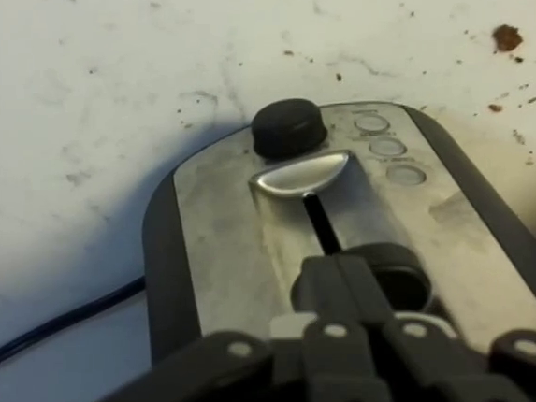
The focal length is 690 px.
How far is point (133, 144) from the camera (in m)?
0.309
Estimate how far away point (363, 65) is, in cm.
30.1
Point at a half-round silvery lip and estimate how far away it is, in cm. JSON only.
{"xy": [303, 174], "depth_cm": 25.8}
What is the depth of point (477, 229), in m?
0.216
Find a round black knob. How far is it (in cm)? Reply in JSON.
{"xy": [411, 276], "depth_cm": 18.6}
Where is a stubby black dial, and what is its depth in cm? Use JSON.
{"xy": [288, 127], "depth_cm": 25.9}
